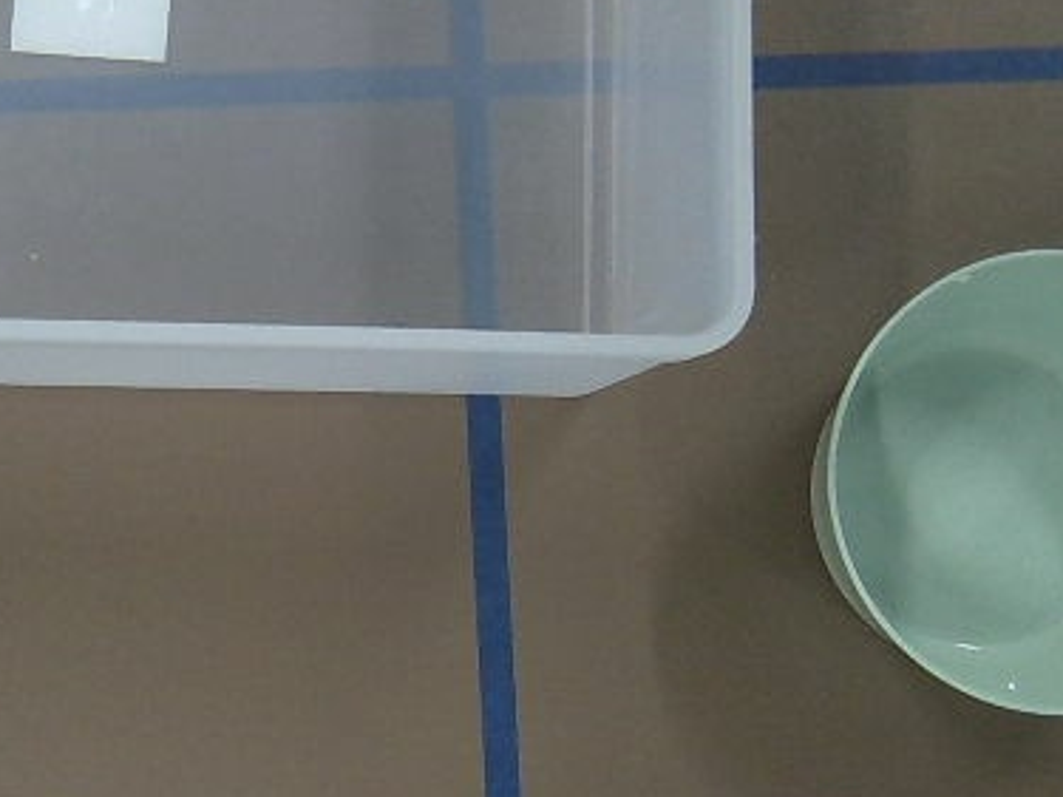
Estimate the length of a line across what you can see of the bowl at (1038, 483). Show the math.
Actual size: about 12.5 cm
Opposite edges: (1040, 251), (1040, 713)
Size in pixels = 713 - 251 = 462 px
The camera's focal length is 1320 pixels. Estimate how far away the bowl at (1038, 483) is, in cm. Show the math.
Distance = focal length * actual size / size in pixels = 1320 * 12.5 / 462 = 35.7 cm
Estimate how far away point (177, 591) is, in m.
0.379
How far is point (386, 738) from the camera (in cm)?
37.8
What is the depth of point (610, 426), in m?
0.384
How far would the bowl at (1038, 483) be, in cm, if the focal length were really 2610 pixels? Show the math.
Distance = focal length * actual size / size in pixels = 2610 * 12.5 / 462 = 70.6 cm
